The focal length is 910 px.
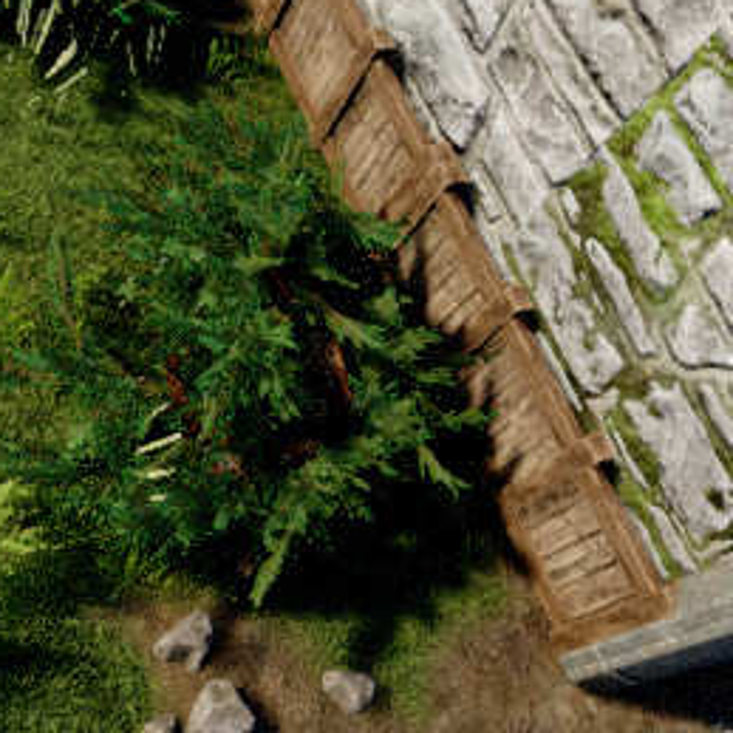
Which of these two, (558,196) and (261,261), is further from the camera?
(558,196)

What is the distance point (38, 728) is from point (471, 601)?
7.99 ft

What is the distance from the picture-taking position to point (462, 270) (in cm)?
578

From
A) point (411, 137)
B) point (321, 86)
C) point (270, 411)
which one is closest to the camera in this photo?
point (270, 411)

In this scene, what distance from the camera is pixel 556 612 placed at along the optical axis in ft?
19.0

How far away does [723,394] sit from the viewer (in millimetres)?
4482

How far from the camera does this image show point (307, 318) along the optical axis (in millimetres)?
4969

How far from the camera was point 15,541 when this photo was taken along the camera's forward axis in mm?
4910

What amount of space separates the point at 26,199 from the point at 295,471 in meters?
2.43

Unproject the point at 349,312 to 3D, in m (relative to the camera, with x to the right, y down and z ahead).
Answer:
(-0.06, -0.34, 5.54)

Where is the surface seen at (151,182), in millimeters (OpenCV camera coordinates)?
(-1347, -1222, 6124)

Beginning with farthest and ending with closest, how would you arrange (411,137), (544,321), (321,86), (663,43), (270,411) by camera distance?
(321,86), (411,137), (544,321), (270,411), (663,43)

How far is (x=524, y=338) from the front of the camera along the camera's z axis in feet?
17.8

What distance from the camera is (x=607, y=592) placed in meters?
5.38

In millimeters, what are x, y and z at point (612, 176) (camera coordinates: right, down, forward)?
(1361, -1042, 4738)

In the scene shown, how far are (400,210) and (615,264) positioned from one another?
173 cm

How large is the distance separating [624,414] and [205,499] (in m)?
2.33

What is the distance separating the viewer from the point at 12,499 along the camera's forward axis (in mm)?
4842

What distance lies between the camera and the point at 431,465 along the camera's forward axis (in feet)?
16.7

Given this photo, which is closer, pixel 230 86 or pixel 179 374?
pixel 179 374

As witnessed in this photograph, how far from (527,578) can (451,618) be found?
644 millimetres

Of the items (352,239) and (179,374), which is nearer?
(179,374)

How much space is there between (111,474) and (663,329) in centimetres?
288
